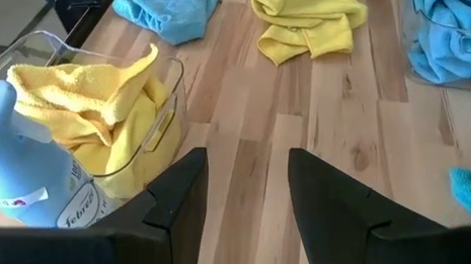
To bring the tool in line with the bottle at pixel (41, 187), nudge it left.
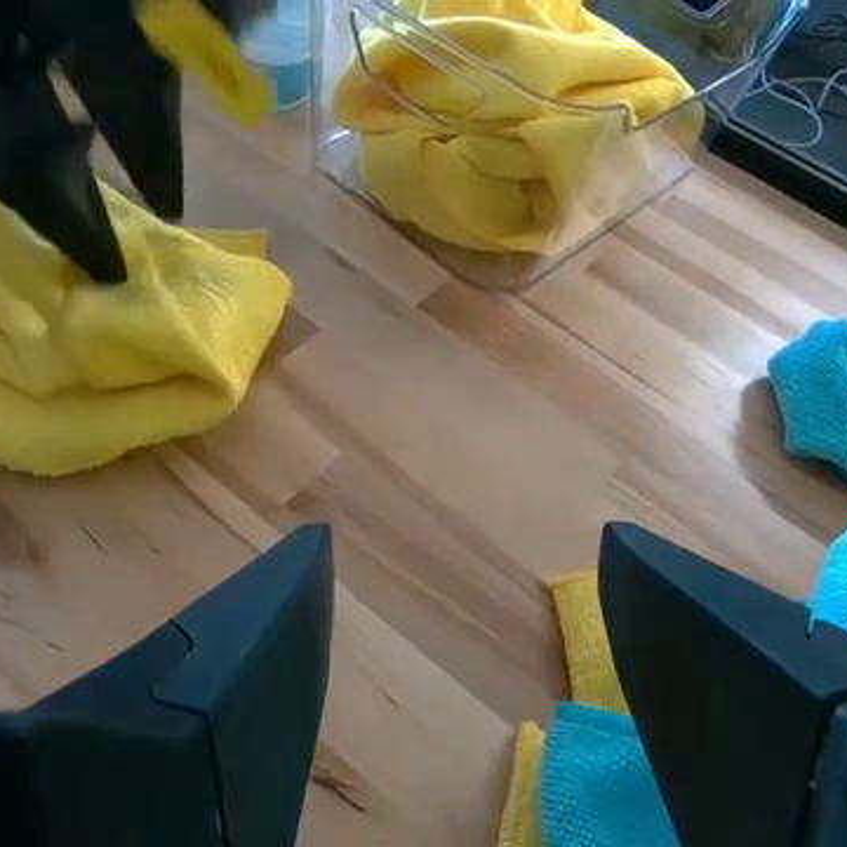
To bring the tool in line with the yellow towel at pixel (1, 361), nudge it left.
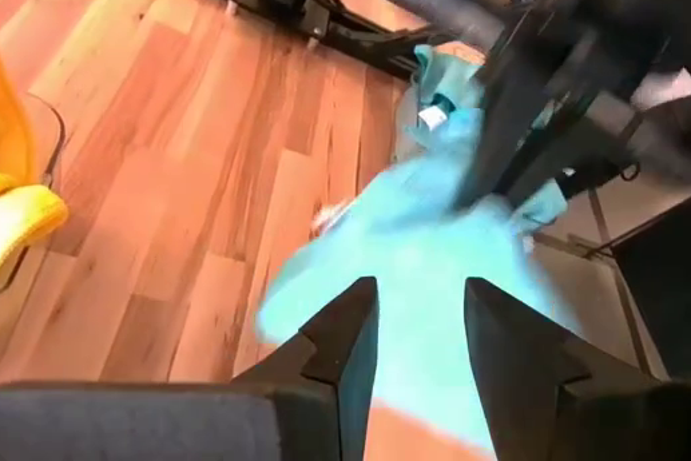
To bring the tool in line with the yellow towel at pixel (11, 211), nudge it left.
